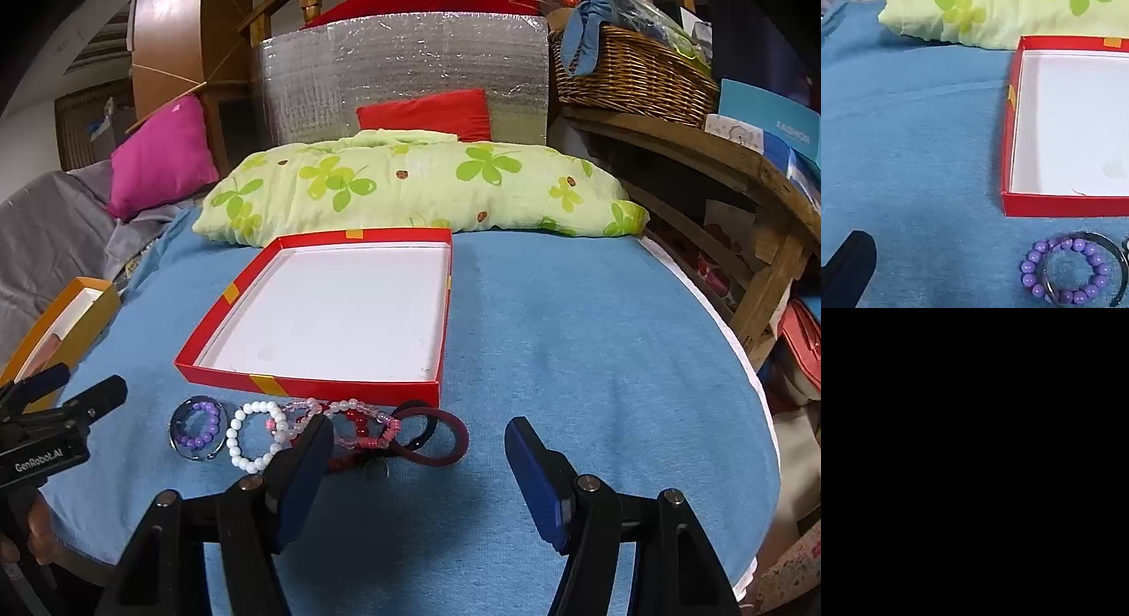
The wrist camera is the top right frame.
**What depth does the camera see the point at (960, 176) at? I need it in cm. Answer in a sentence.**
The distance from the camera to the point at (960, 176) is 27.7 cm.

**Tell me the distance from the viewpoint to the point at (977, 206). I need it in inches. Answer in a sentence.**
Measured from the camera, the point at (977, 206) is 9.9 in away.

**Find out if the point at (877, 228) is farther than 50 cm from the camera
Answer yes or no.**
no

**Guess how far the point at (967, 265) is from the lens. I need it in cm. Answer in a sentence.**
The camera is separated from the point at (967, 265) by 21.5 cm.

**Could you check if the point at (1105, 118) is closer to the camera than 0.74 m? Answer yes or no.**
yes

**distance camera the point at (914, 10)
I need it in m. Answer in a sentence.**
The estimated depth of the point at (914, 10) from the camera is 0.432 m.

